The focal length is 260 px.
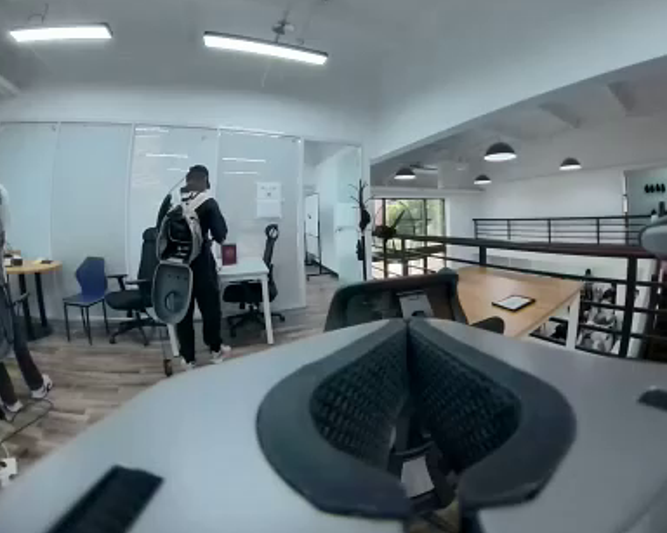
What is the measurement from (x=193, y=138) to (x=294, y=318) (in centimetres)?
247.5

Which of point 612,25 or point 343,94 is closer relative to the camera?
point 612,25

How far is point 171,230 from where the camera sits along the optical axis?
2.042 metres

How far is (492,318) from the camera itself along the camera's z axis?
57.6cm

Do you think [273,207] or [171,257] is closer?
[171,257]

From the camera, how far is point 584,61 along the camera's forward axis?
80.4 centimetres

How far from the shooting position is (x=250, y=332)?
2992 millimetres

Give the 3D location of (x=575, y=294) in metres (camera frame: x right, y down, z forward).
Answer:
(1.374, 0.253, 1.144)

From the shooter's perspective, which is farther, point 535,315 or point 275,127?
point 275,127

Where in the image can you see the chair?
(391, 296)

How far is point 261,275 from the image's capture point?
2579 mm

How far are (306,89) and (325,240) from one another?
2767mm

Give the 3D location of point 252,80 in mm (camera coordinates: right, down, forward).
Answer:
(-1194, -2312, 2921)

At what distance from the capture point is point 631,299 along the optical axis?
0.974 metres

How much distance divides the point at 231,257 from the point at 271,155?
4.518 ft

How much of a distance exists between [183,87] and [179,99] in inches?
6.46

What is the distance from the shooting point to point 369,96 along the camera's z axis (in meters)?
3.463

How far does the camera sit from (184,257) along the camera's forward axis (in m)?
2.068
